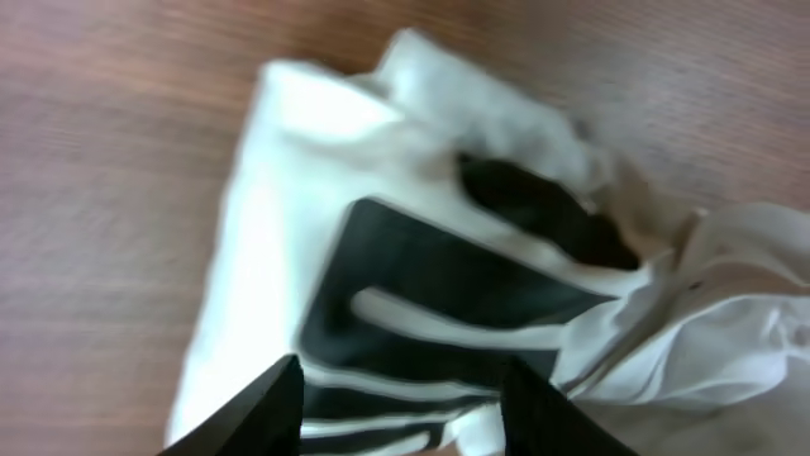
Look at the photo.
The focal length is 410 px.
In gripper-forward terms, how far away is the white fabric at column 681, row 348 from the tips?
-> 3 cm
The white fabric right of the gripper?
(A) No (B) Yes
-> B
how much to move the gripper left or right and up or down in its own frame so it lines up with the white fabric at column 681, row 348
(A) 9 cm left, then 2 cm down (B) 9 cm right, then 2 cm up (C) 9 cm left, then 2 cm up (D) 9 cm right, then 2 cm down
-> D
